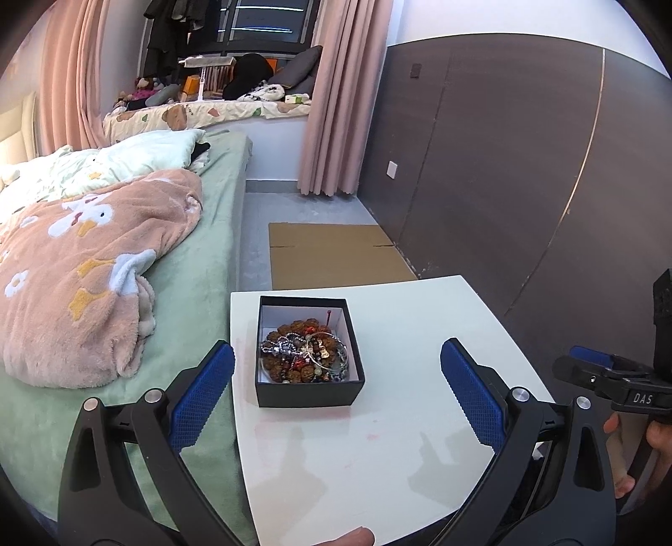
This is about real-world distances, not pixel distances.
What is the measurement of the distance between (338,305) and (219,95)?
2035 millimetres

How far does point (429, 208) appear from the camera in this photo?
113.3cm

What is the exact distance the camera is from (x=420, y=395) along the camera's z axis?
286 millimetres

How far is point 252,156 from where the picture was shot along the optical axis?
158.9 centimetres

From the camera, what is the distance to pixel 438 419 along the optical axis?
25.8cm

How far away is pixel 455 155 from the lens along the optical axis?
0.924 metres

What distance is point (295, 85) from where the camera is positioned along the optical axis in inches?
59.38

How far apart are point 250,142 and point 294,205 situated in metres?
0.516

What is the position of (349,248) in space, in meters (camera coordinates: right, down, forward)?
(0.073, -0.108, 1.353)

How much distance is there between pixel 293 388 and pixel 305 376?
0.125ft

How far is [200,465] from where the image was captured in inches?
6.83

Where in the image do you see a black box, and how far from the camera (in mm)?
(309, 370), 262 mm

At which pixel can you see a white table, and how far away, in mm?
(378, 441), 232 mm

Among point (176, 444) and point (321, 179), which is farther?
point (321, 179)

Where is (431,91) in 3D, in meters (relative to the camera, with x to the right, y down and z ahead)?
(0.477, -0.875, 0.985)

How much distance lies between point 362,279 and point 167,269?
2.928 ft

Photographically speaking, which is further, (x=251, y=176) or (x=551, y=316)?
(x=251, y=176)

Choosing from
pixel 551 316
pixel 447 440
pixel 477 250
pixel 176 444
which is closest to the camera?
pixel 176 444

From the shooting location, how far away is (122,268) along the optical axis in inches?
10.54
